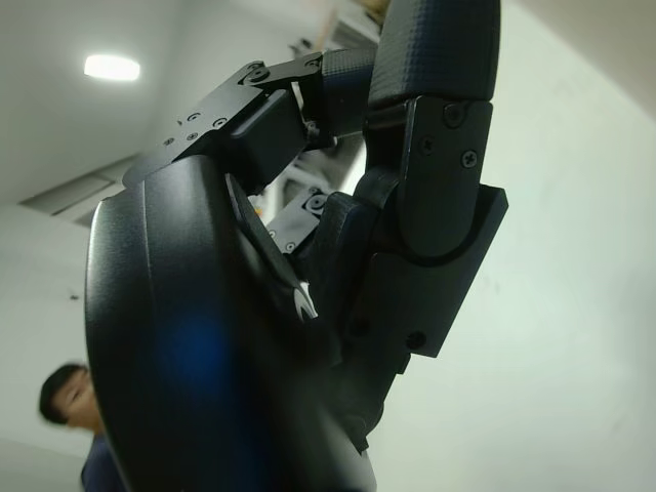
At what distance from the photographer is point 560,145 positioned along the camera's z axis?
204mm

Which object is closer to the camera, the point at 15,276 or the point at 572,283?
the point at 572,283

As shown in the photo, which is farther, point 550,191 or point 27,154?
point 27,154

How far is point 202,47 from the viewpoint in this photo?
3.045m

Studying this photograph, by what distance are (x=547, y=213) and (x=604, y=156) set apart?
1.68 inches

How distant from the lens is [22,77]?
2.213 metres

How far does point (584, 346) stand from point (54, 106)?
3.561 metres

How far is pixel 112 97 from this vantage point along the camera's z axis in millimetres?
2906

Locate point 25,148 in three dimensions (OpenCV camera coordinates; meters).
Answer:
(-2.480, -0.754, 2.505)

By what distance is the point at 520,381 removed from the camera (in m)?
0.176

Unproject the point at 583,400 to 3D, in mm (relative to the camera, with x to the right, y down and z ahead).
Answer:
(128, 79, 145)

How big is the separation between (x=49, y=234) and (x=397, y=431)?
331.3cm

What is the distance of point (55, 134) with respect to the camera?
2.673m

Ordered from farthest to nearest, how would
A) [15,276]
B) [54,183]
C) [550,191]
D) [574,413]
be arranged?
[54,183] → [15,276] → [550,191] → [574,413]

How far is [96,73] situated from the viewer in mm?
2665

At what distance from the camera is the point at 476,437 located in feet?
0.616

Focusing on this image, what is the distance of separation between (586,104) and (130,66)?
3664mm
